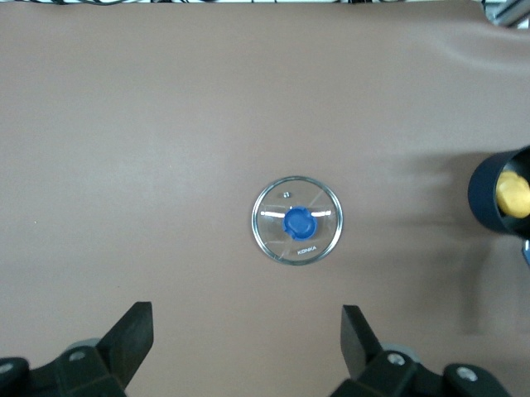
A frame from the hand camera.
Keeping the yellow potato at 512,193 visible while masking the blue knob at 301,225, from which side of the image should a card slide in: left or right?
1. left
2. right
1
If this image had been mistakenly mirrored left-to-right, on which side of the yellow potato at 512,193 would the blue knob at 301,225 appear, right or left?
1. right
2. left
1
